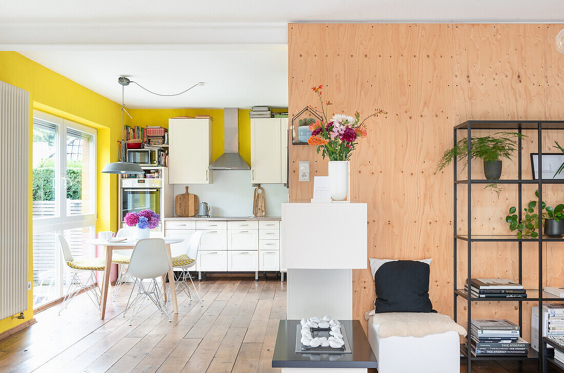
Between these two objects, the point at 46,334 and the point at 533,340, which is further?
the point at 46,334

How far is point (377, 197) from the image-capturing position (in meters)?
3.32

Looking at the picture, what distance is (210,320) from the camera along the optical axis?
14.7 ft

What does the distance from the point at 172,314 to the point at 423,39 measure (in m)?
3.59

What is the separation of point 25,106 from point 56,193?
1.42 metres

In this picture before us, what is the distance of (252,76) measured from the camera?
5113 millimetres

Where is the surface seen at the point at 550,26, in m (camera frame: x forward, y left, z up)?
(3.34, -2.01, 1.20)

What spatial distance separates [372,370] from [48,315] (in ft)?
11.3

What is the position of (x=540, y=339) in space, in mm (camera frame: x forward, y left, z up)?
(3057, -1772, -1051)

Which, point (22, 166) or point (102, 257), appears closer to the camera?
point (22, 166)

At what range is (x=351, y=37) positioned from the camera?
11.0 feet

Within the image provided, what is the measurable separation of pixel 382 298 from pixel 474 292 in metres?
0.64

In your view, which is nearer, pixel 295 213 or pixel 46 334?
pixel 295 213

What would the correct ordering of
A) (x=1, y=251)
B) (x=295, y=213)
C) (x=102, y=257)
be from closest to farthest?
(x=295, y=213) → (x=1, y=251) → (x=102, y=257)

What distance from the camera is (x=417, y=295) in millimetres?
3051

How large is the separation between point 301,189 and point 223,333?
1664mm

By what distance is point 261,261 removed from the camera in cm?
651

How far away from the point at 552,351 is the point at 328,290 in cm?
157

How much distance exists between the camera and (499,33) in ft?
10.9

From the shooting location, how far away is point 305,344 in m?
2.24

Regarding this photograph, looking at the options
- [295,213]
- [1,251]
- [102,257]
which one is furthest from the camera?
[102,257]

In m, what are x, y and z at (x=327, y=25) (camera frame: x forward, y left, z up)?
(3.36, -0.34, 1.21)

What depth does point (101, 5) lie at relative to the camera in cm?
312
